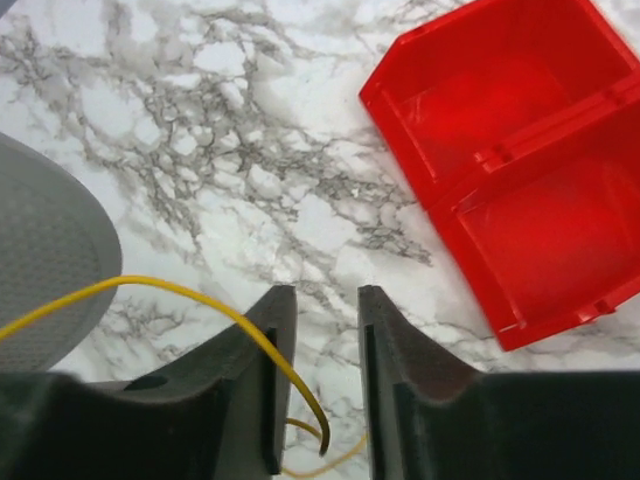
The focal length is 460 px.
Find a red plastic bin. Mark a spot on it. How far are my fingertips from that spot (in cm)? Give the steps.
Where the fingertips would meet: at (326, 298), depth ≈ 14.9 cm
Red plastic bin: at (561, 173), depth ≈ 38.3 cm
Forward = object depth − fingertip depth = 38.3 − 14.9 = 23.4 cm
Right of the fingertips ≈ 18.7 cm
Down from the fingertips ≈ -7.3 cm
Total distance = √(forward² + right² + down²) = √(23.4² + 18.7² + (-7.3)²) = 30.8 cm
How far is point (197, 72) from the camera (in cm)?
46.0
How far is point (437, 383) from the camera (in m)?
0.071
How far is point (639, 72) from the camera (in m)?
0.320
